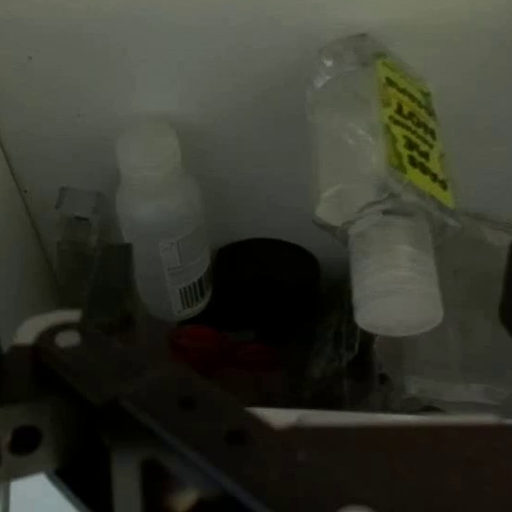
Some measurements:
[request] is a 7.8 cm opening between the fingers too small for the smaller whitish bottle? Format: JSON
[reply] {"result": false}
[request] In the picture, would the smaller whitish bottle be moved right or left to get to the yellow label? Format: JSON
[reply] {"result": "right"}
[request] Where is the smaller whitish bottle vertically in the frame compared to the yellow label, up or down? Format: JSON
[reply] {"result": "down"}
